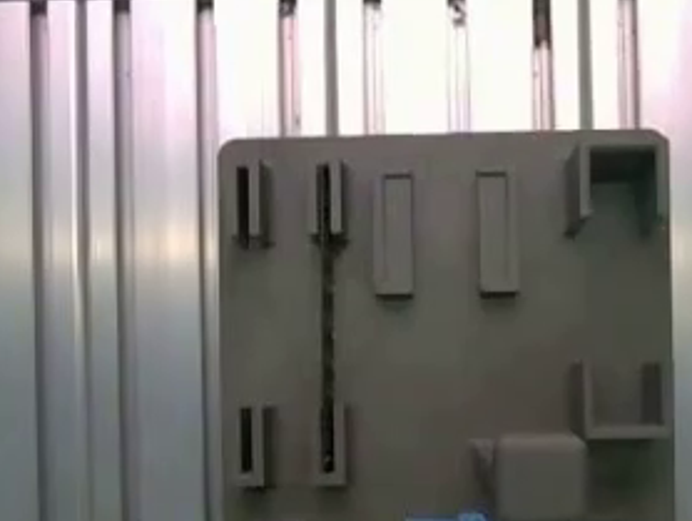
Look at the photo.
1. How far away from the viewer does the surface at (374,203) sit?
17.7 inches
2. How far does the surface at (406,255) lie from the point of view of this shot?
17.7 inches
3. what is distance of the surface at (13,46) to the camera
19.6 inches
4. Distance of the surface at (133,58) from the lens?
19.3 inches
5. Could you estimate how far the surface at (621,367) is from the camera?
17.3 inches
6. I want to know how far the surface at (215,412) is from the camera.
18.4 inches
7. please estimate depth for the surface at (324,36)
19.1 inches
